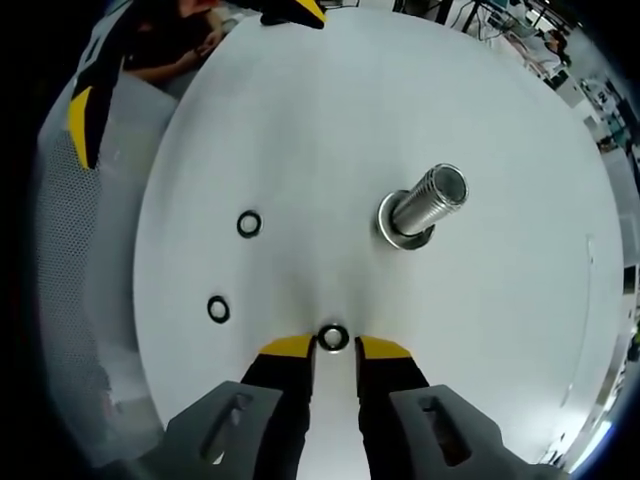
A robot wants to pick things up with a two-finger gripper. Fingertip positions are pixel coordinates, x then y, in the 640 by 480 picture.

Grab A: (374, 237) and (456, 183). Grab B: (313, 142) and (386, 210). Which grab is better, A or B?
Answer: A

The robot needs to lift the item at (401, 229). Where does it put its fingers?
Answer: [[390, 178], [442, 244]]

